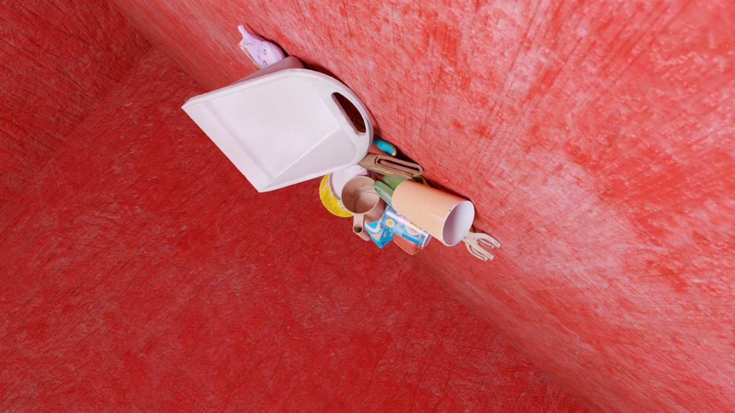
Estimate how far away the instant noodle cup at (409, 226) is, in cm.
118.8
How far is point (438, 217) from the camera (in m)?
0.82
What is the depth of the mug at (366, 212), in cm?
114.3
